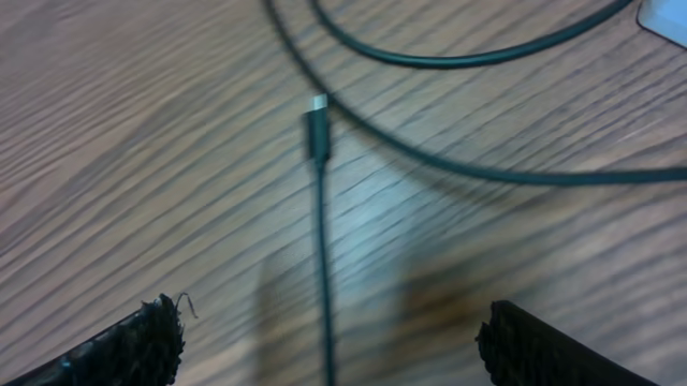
What is the fingertip distance to the white adapter at pixel (661, 17) (cm)? Digits only.
Answer: 16.1
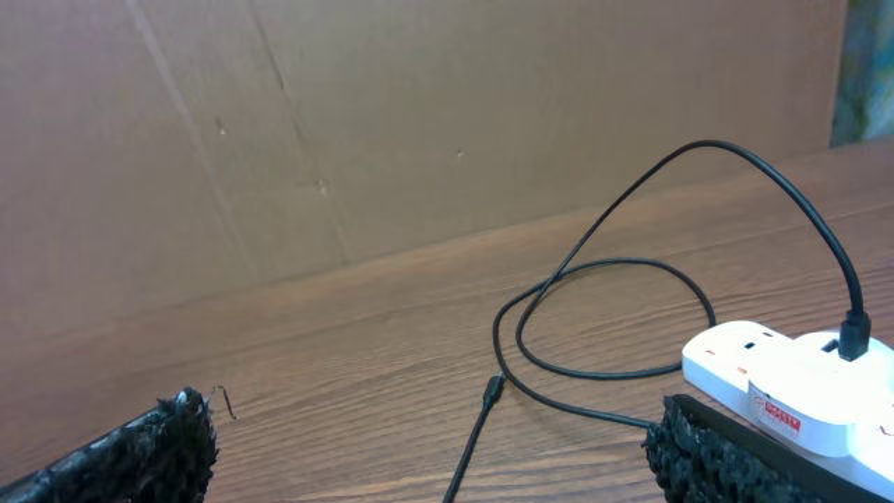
What is the fingertip distance to the white adapter at pixel (815, 397) (cm)? Digits only.
Answer: 22.7
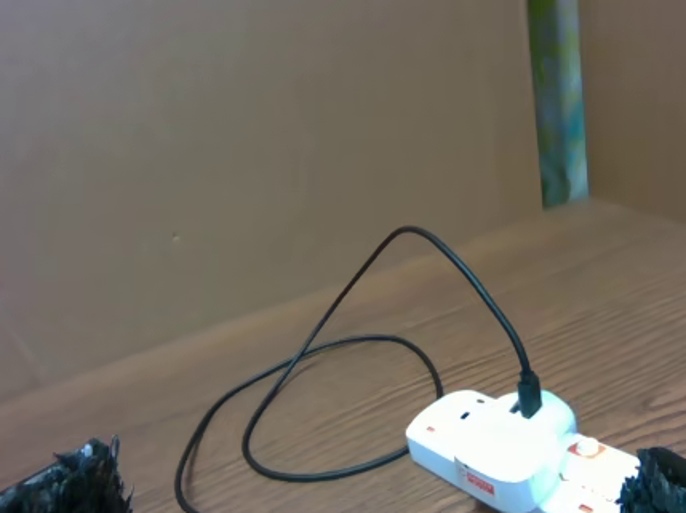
What is the fingertip distance to the white adapter at pixel (538, 470) (cm)? Digits only.
Answer: 20.0
